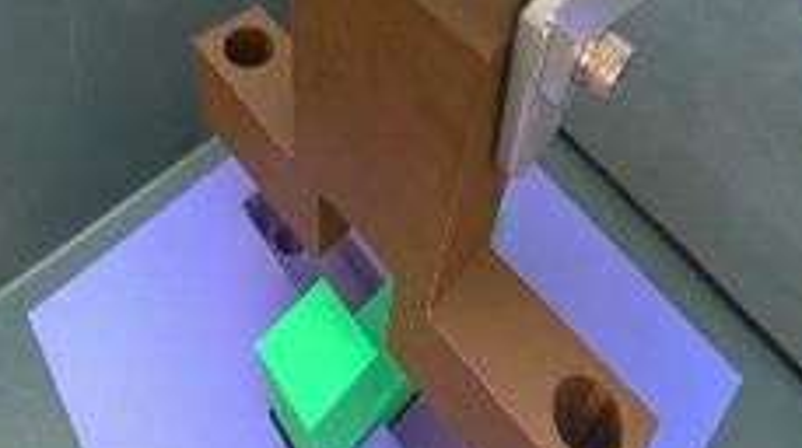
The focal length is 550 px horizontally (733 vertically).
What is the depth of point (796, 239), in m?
0.302
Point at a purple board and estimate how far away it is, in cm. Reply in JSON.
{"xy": [148, 351], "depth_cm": 23.7}
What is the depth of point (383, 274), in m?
0.262
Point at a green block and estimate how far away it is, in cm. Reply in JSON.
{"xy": [316, 362], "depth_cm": 18.5}
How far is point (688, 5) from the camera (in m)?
0.333
